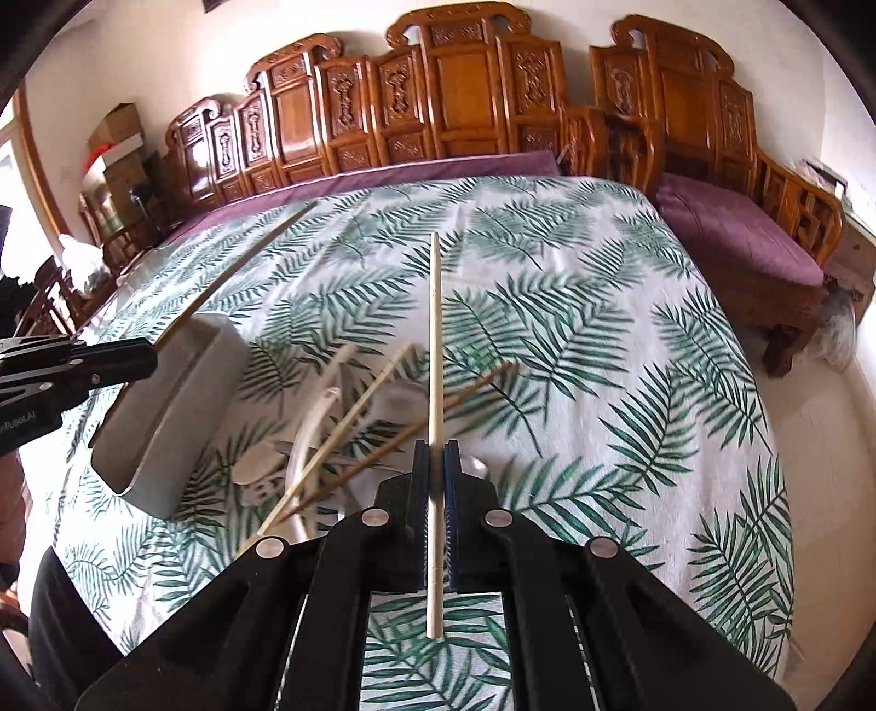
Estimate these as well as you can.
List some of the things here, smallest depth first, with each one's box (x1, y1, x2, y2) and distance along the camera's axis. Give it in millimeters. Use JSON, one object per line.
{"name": "metal spoon", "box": [273, 441, 489, 479], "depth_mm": 211}
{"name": "purple seat cushion", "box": [167, 150, 561, 242], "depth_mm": 867}

